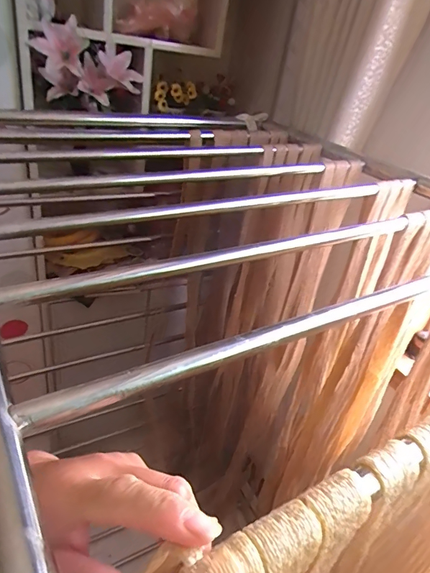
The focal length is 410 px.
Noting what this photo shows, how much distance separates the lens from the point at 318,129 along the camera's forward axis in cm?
95.1

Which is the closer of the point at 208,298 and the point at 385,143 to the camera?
the point at 385,143

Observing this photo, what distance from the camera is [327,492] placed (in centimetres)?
20.7

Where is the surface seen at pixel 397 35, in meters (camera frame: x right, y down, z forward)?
(0.369, -0.508, 0.823)

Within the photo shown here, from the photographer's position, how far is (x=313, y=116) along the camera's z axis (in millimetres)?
961

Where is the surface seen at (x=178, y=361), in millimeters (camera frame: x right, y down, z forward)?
(-25, 52, 281)

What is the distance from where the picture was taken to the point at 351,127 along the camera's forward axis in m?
0.920

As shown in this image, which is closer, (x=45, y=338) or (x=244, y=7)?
(x=45, y=338)

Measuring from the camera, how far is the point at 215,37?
42.03 inches

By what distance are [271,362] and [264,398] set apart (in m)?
0.111

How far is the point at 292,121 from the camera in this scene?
3.396 ft

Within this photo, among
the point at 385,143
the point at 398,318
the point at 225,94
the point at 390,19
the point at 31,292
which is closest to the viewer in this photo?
the point at 31,292

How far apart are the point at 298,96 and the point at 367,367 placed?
0.673m

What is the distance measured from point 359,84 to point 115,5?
2.074 feet

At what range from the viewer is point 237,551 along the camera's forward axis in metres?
0.177

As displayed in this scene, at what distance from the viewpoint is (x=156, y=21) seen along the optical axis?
1.062m

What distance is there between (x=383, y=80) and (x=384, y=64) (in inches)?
1.42

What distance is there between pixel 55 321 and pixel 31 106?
652 mm

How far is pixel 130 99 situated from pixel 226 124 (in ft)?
0.975

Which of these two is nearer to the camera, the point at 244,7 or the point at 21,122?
the point at 21,122

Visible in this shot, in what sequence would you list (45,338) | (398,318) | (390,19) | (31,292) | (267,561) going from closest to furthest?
(267,561), (31,292), (398,318), (390,19), (45,338)

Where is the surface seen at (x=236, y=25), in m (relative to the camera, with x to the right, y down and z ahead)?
(0.067, -0.821, 1.277)

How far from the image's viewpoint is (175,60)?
1160 mm
